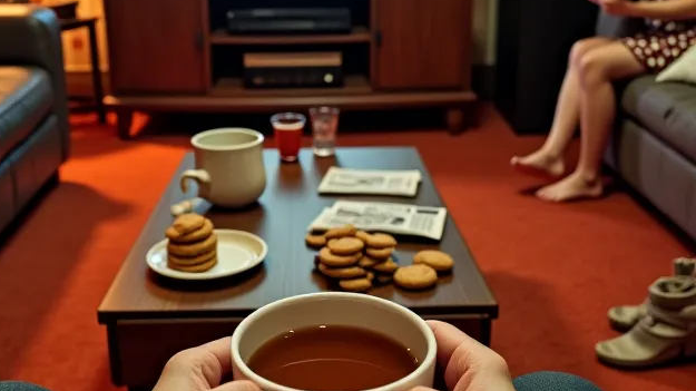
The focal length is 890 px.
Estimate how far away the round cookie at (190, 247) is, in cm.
149.1
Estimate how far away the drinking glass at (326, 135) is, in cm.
223.0
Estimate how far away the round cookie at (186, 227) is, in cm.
149.3
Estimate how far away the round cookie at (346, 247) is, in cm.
147.8
